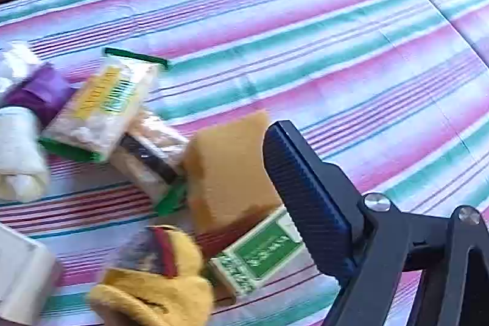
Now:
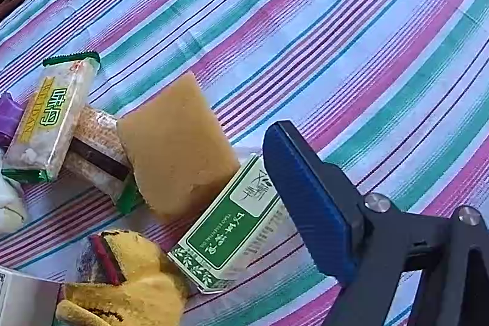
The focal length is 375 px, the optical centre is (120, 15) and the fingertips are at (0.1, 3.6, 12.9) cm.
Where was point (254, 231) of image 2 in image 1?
[292, 254]
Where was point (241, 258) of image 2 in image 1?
[275, 275]
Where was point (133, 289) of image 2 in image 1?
[182, 285]
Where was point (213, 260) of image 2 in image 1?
[254, 271]
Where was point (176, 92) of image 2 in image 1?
[251, 123]
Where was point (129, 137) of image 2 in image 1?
[209, 148]
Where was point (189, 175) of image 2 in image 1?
[251, 195]
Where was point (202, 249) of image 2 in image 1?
[246, 260]
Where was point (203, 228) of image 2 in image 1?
[249, 243]
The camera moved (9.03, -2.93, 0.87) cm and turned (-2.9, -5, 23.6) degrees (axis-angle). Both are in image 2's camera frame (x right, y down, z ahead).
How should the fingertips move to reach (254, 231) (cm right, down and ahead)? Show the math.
Match in image 1: (292, 254)
Lens distortion: too large to triangulate
Depth by eye: about 14.8 cm
Right of the camera: about 6.3 cm
Down from the camera: about 10.2 cm
From the fingertips = (right, down, depth) - fingertips = (6.3, 10.2, 14.8) - (0.1, 3.6, 12.9) = (6.2, 6.6, 1.9) cm
Between the fingers? no
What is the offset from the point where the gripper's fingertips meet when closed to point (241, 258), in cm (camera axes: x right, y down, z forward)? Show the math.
Match in image 1: (275, 275)
Lens distortion: too large to triangulate
Depth by eye: about 14.6 cm
Right of the camera: about 5.8 cm
Down from the camera: about 11.7 cm
From the fingertips = (right, down, depth) - fingertips = (5.8, 11.7, 14.6) - (0.1, 3.6, 12.9) = (5.7, 8.1, 1.7) cm
Between the fingers? no
